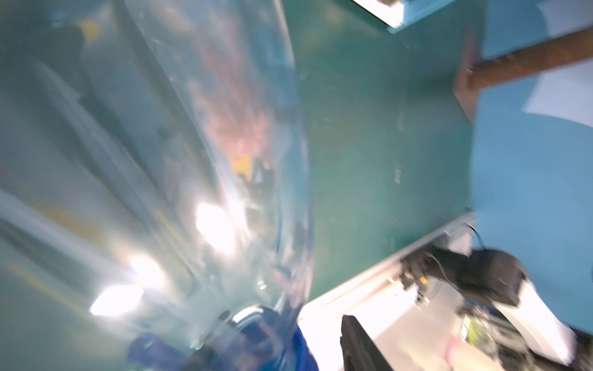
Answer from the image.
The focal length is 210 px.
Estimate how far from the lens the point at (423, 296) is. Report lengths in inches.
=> Approximately 18.3 inches.
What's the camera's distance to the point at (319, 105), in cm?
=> It's roughly 23.6 centimetres from the lens.
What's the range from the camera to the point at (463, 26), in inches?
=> About 16.0 inches from the camera.
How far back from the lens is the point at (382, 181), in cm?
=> Approximately 32.7 centimetres.
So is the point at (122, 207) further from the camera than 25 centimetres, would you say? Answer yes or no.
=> no
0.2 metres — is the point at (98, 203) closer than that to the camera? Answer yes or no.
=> yes
